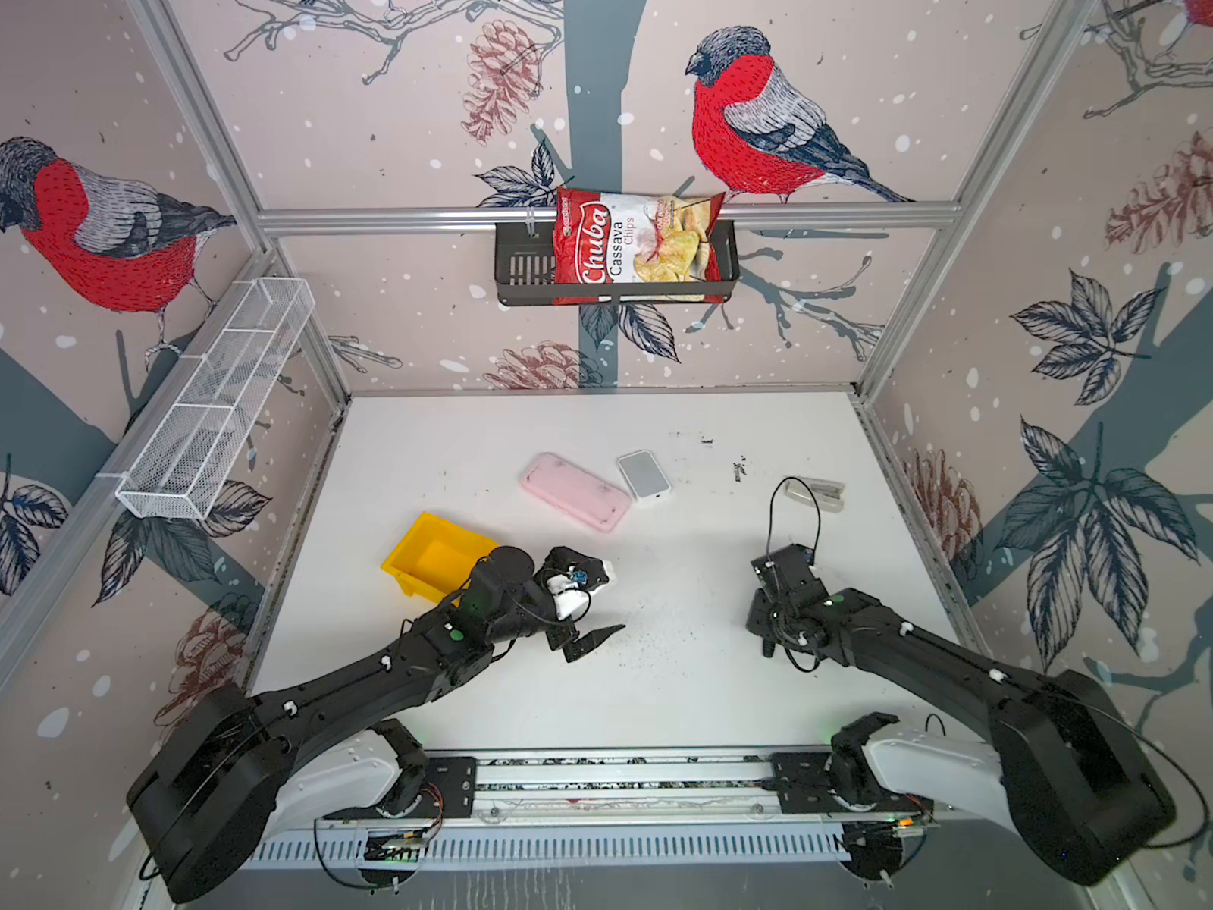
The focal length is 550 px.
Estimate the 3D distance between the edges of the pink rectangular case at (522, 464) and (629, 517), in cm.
22.9
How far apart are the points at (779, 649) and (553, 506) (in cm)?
44.9
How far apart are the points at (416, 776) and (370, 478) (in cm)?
59.1
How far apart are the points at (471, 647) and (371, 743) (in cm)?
16.4
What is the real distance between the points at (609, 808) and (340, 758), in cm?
36.6
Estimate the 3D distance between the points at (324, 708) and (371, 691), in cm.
5.3
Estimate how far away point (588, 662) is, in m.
0.861
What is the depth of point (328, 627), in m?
0.902
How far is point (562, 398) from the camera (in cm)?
127.6
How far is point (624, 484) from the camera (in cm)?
107.1
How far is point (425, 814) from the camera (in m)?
0.724
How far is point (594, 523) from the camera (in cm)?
99.2
